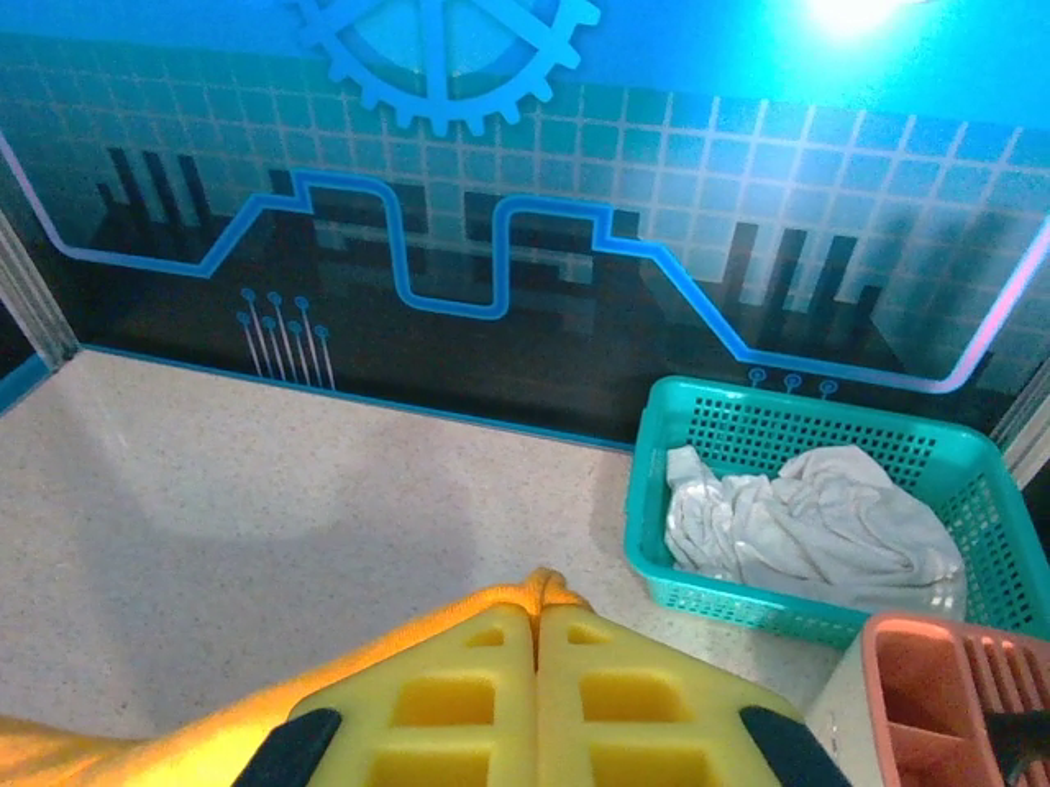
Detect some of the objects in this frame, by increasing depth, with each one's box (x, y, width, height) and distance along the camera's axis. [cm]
1. white cloth: [664, 446, 302, 174]; 63.8 cm
2. teal plastic basket: [625, 377, 425, 271]; 65.6 cm

